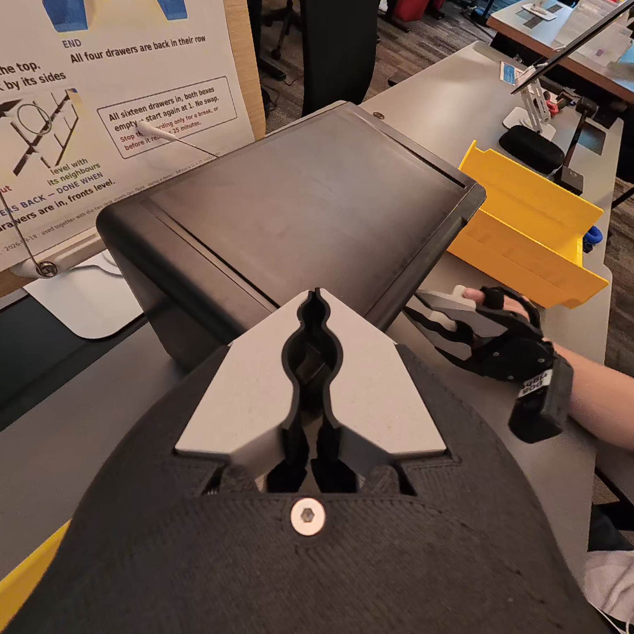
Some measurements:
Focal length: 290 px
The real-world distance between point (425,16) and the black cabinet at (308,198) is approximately 214.8 inches.
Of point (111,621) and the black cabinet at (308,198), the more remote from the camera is the black cabinet at (308,198).
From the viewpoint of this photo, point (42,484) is 10.0 inches away.
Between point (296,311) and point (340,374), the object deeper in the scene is point (296,311).
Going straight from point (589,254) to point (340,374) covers 36.1 inches.
